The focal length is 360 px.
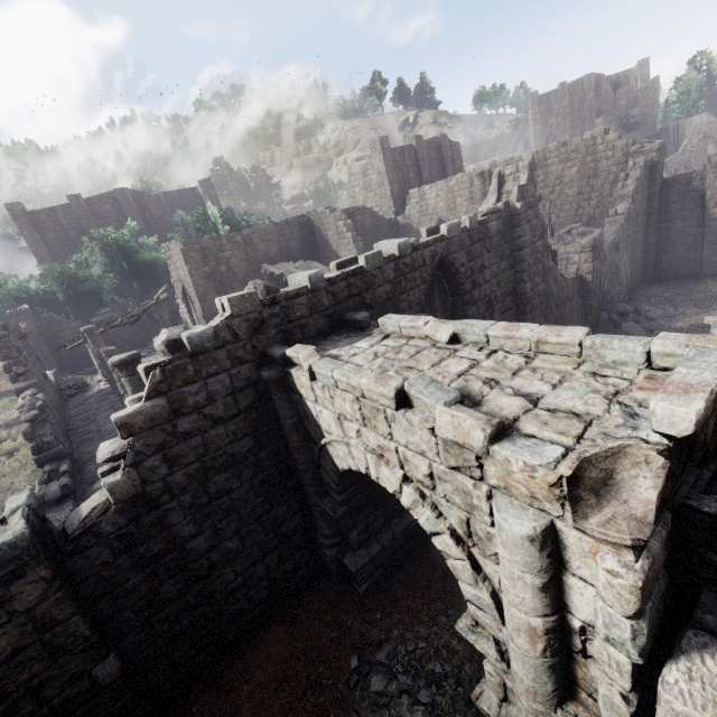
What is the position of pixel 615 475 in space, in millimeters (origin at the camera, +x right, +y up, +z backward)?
(1842, -839, -2568)

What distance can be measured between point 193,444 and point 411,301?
18.6ft

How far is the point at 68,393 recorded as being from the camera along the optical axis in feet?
67.9

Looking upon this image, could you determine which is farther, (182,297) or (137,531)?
(182,297)

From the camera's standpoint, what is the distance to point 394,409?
3.80 m

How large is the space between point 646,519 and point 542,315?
1156 cm

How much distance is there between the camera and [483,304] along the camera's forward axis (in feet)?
35.6

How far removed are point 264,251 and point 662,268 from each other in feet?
85.8

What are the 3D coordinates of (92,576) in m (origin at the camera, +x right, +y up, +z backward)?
(-3.79, -3.10, -5.11)

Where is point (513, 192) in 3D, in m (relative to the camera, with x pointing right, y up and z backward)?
(4.74, 5.09, -10.96)

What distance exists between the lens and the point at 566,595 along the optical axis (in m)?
2.94

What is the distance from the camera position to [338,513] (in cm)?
643

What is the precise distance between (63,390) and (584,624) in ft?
89.6

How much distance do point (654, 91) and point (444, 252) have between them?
87.8 m

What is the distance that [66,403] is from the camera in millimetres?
19906

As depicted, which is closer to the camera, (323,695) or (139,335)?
(323,695)

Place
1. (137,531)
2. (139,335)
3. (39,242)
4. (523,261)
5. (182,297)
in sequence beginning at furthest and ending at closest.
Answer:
(39,242)
(139,335)
(182,297)
(523,261)
(137,531)

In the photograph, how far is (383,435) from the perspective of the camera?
4262mm

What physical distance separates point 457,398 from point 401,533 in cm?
529

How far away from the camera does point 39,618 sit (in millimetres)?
4504

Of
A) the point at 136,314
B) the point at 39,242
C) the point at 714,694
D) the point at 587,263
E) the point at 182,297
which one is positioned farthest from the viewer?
the point at 39,242

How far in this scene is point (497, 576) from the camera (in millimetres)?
3596
